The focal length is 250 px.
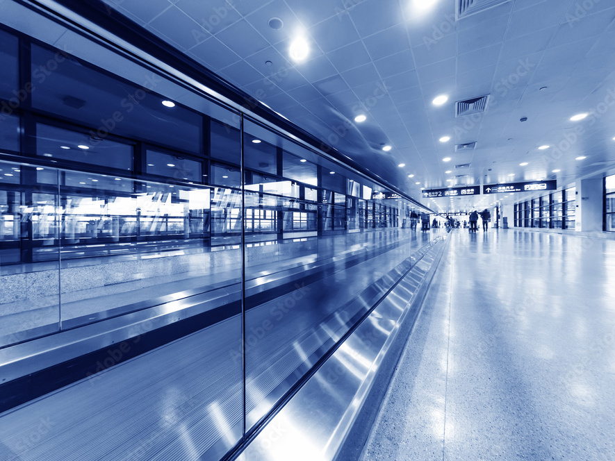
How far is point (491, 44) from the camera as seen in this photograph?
4.11 metres

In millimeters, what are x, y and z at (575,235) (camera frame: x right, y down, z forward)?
(17929, 295, 16880)

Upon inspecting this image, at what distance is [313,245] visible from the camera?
6336 millimetres

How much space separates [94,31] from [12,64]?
6262 mm

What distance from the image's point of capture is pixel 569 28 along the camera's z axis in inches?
152

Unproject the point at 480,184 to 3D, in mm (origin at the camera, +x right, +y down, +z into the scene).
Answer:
(12462, -3346, 18066)

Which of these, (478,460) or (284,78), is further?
(284,78)

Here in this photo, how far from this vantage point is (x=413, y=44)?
13.5ft

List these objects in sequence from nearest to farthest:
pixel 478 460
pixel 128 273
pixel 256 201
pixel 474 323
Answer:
pixel 478 460 → pixel 474 323 → pixel 128 273 → pixel 256 201

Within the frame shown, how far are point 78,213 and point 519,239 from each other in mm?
17788

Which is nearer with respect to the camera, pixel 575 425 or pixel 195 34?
pixel 575 425

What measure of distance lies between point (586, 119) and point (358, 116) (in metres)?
6.83

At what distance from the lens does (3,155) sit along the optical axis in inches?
75.1

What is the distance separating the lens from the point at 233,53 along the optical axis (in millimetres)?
4325

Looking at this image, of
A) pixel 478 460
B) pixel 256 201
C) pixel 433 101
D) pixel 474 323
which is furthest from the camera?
pixel 433 101

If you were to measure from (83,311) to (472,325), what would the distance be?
12.6ft

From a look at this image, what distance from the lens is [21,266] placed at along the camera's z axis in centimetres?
312

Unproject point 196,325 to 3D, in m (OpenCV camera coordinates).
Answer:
(-1.18, 1.00, 2.58)

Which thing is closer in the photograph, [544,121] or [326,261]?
[326,261]

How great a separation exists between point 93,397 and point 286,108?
6.51m

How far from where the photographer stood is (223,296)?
3.17 metres

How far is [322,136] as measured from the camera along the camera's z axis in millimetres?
8284

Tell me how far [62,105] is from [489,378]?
29.6 ft
